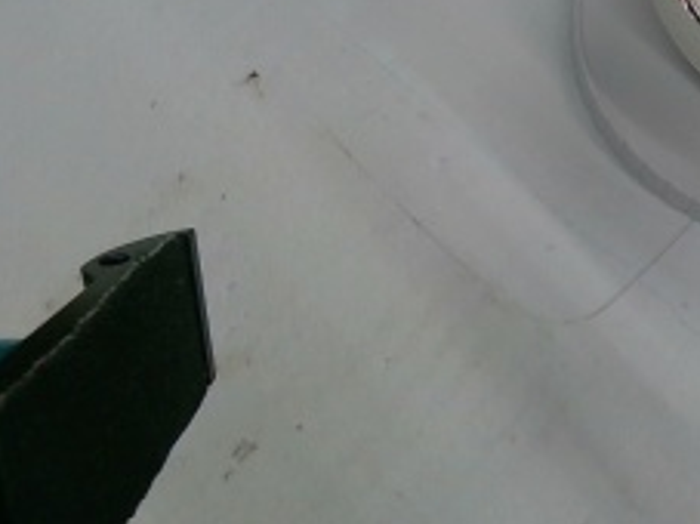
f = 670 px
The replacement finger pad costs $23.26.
Camera distance of the spot at 661,149, in cm? Digits only.
21.5
Need depth of pixel 316,195 from the camera. (Unit: cm) Digits only.
25.8
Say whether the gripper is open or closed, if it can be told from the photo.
It can't be told, because only one finger is clearly in view.
What depth does the camera see pixel 519,53 at, in cm? Digits only.
24.7
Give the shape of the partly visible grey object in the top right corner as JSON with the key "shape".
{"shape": "round"}
distance camera pixel 279,155
(Unit: cm) Digits only.
26.6
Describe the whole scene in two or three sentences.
A pale, whitish surface with small dark specks and smudges fills most of the view. A dark, angular gripper finger reaches in from the lower left, and part of a grey, curved-edged object shows in the top right corner. A thin dark line, like a hair or thread, curves across the surface.
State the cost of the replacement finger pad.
$23.26
